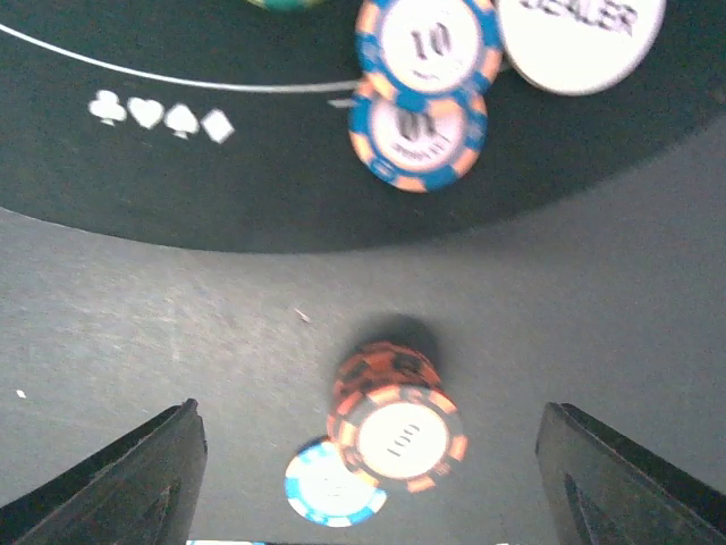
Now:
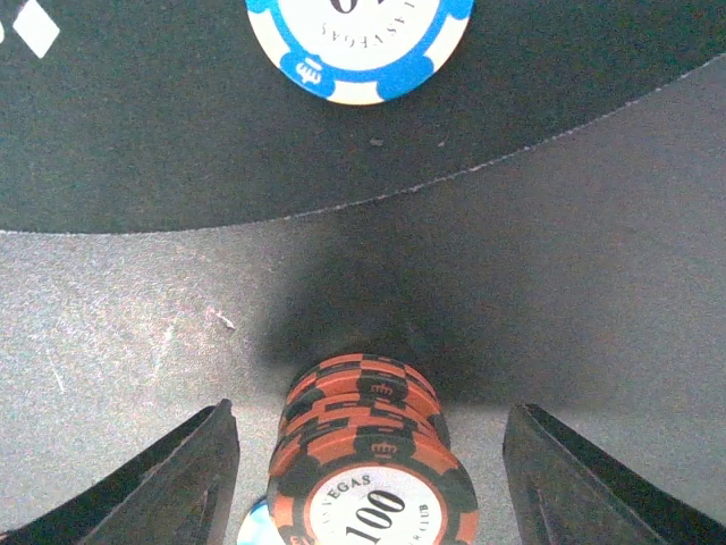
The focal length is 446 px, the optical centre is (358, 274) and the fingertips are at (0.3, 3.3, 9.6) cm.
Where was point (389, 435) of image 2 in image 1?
[418, 387]
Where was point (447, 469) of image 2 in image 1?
[450, 411]
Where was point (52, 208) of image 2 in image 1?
[203, 234]
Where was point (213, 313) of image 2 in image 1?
[295, 311]
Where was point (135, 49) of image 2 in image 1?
[277, 144]
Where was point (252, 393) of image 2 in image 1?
[313, 366]
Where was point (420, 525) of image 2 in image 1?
[430, 443]
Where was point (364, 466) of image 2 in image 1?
[402, 404]
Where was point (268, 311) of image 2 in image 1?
[333, 311]
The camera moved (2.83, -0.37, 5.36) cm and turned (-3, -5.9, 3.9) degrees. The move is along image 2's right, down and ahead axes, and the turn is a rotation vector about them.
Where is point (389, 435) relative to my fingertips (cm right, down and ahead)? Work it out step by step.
Match in image 1: (418, 387)
Lens distortion: small
Corrected for the turn = (418, 387) rotated by (3, 5.9, -3.9) degrees = (471, 359)
Parallax in x = 471 - 389 = 82 px
Pixels from centre = 471 - 358 = 113 px
Depth = (focal length × move right - pixels from centre × move ahead) / parallax = (446 × 2.83 - 113 × 5.36) / 82 = (1262.18 - 605.68) / 82 = 656.5 / 82 = 8.0 cm
Right of the camera = (x - centre x) × depth / focal length = (389 - 358) × 8.0 / 446 = 0.6 cm
Down from the camera = (y - centre y) × depth / focal length = (435 - 274) × 8.0 / 446 = 2.9 cm
From the fingertips = (right, down, depth) - fingertips = (0.6, 2.9, 8.0) - (0.3, 3.3, 9.6) = (0.3, -0.4, -1.6) cm
Between the fingers? maybe
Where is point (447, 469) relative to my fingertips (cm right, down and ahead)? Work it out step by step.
Match in image 1: (450, 411)
Lens distortion: small
Corrected for the turn = (450, 411) rotated by (3, 5.9, -3.9) degrees = (506, 381)
Parallax in y = 381 - 469 = -88 px
Pixels from centre = 381 - 274 = 107 px
Depth = (focal length × move down - pixels from centre × move ahead) / parallax = (446 × (-0.37) - 107 × 5.36) / (-88) = (-165.02 - 573.52) / (-88) = -738.54 / (-88) = 8.4 cm
Right of the camera = (x - centre x) × depth / focal length = (447 - 358) × 8.4 / 446 = 1.7 cm
Down from the camera = (y - centre y) × depth / focal length = (469 - 274) × 8.4 / 446 = 3.7 cm
From the fingertips = (right, down, depth) - fingertips = (1.7, 3.7, 8.4) - (0.3, 3.3, 9.6) = (1.4, 0.4, -1.2) cm
Between the fingers? yes
